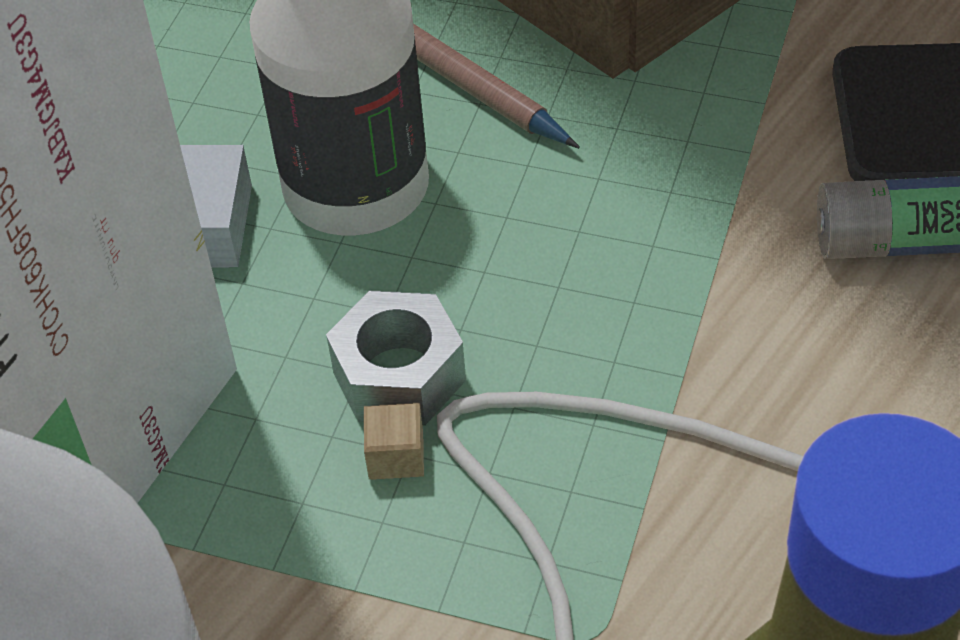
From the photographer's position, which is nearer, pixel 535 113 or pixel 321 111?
pixel 321 111

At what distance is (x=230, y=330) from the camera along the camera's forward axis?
1.953 feet

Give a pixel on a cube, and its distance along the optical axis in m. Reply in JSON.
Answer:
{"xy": [393, 441], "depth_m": 0.541}

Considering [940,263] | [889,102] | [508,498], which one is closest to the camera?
[508,498]

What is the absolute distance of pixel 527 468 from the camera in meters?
0.553

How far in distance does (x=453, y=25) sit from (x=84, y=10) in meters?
0.267

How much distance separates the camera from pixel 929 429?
0.275m

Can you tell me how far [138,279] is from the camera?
507mm

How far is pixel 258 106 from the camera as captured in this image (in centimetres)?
66.5

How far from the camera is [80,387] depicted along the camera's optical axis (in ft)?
1.631

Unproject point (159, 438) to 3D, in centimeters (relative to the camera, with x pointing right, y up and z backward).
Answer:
(-10.1, -3.7, -55.0)

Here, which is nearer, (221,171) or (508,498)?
(508,498)

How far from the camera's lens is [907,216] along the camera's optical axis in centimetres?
58.3

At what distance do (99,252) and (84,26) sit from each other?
69 millimetres

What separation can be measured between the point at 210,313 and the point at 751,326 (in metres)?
0.179

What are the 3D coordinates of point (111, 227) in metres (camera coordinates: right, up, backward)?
(-0.102, 0.026, -0.484)

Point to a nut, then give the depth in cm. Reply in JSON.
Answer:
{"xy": [395, 330], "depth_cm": 57.9}

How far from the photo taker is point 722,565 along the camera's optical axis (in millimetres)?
528

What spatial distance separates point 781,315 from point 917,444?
1.042 feet
